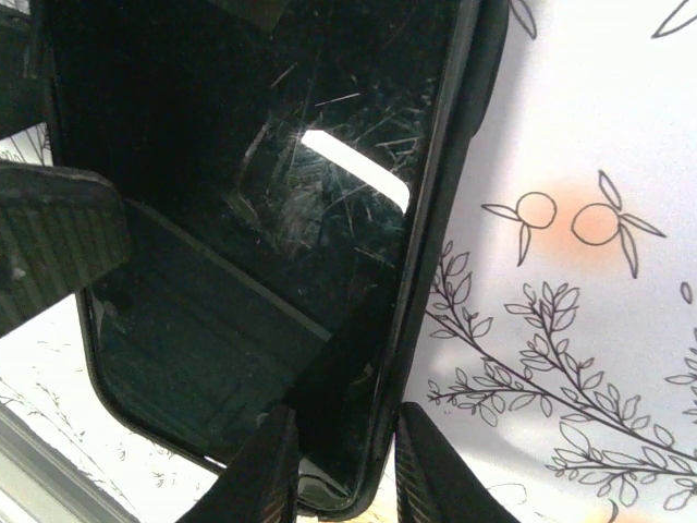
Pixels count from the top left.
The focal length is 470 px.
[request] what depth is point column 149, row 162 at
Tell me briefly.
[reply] Point column 149, row 162 is at a depth of 8.7 centimetres.
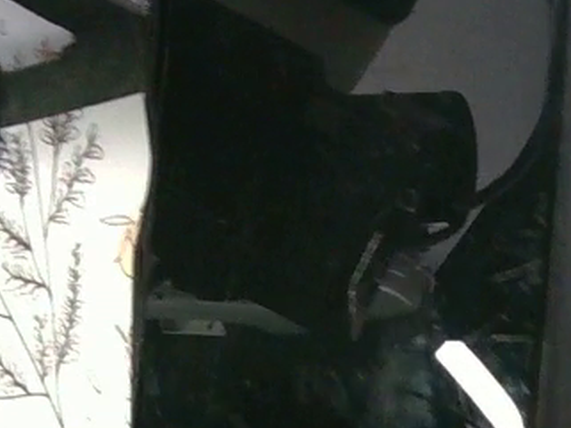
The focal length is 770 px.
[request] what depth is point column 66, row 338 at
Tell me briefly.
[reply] Point column 66, row 338 is at a depth of 16.2 centimetres.
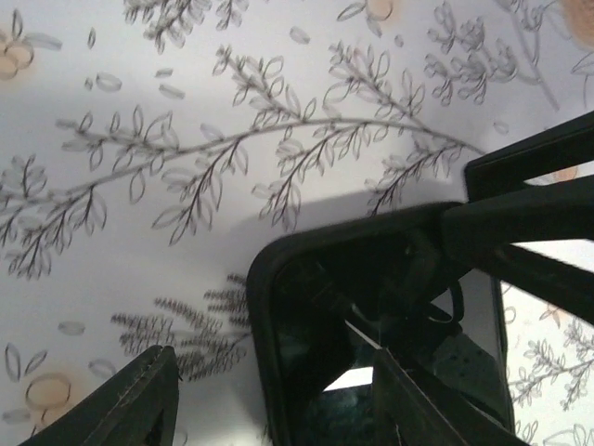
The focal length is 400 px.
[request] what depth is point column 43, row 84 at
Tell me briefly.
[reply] Point column 43, row 84 is at a depth of 8.2 centimetres.
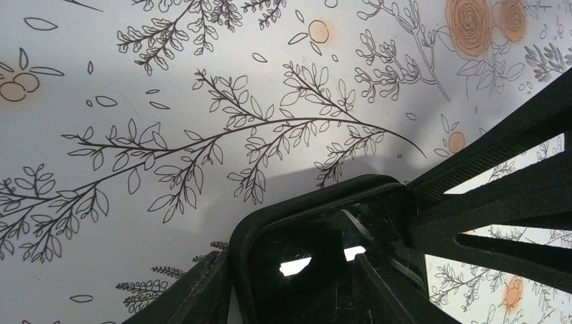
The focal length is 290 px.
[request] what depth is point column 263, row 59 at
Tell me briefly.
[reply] Point column 263, row 59 is at a depth of 10.3 centimetres.
